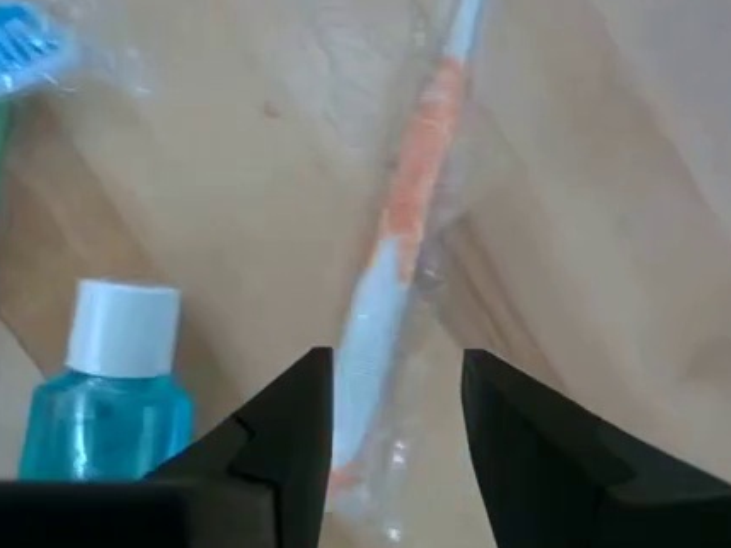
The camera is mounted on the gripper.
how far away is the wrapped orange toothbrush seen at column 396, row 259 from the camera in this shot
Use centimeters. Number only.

14.7

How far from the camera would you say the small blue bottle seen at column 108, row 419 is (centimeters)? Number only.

11.7

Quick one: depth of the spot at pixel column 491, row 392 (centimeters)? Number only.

8.7

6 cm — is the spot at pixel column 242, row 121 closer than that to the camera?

no

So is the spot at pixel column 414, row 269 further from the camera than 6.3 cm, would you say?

yes

